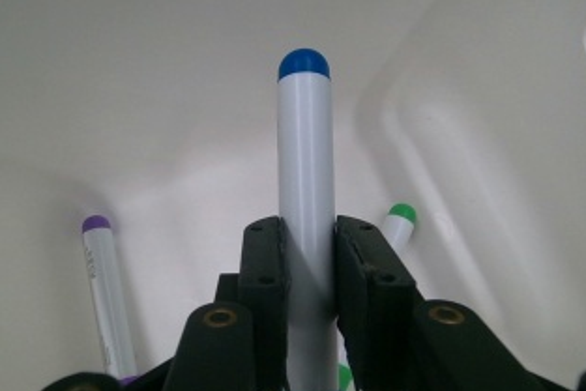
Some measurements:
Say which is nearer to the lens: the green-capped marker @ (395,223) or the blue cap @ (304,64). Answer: the blue cap
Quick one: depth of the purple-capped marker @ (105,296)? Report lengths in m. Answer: It's 0.21 m away.
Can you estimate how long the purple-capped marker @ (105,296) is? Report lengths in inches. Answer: My estimate is 3 in.
